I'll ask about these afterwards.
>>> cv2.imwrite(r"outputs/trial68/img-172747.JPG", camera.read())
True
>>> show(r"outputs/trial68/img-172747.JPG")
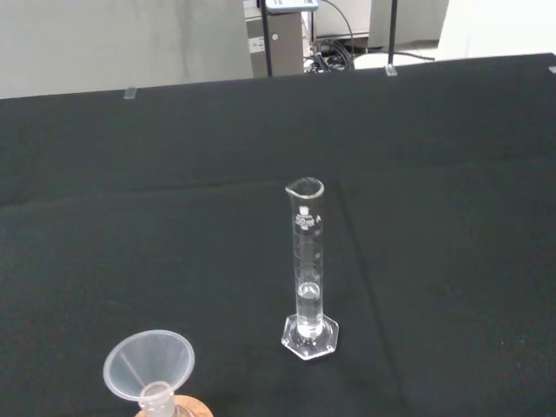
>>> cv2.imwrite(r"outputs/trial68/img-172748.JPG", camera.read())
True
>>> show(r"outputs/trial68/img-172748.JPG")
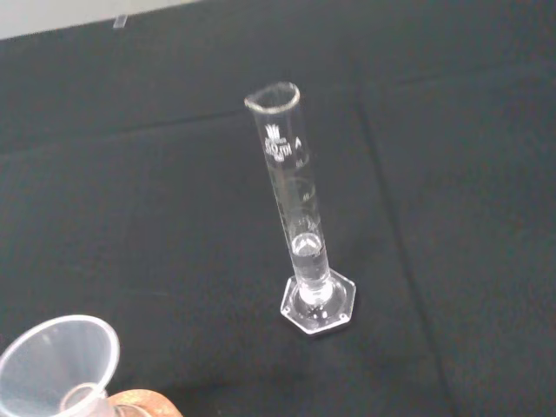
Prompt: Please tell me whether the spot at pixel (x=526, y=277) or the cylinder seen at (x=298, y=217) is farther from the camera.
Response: Of the spot at pixel (x=526, y=277) and the cylinder seen at (x=298, y=217), the one sitting further away is the spot at pixel (x=526, y=277).

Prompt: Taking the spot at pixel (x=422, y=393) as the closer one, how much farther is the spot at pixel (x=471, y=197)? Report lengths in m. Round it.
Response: The distance from the camera to the spot at pixel (x=471, y=197) minus the distance to the spot at pixel (x=422, y=393) comes out to 0.12 metres.

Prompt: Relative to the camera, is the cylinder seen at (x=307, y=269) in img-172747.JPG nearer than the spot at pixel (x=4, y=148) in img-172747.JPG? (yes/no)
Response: yes

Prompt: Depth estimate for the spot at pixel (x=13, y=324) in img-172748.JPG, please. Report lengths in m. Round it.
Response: The spot at pixel (x=13, y=324) in img-172748.JPG sits 0.47 metres from the camera.

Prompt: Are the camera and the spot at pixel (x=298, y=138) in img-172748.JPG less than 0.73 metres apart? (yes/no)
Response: yes

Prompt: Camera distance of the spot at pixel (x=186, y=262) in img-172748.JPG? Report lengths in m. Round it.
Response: The range from the camera to the spot at pixel (x=186, y=262) in img-172748.JPG is 0.48 metres.

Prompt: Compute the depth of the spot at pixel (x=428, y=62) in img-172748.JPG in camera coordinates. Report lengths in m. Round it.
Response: The camera depth at the spot at pixel (x=428, y=62) in img-172748.JPG is 0.64 metres.

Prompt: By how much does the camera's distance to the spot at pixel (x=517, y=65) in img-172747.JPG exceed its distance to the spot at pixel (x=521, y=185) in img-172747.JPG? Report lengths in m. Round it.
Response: Depth-wise, the spot at pixel (x=517, y=65) in img-172747.JPG exceeds the spot at pixel (x=521, y=185) in img-172747.JPG by 0.28 metres.

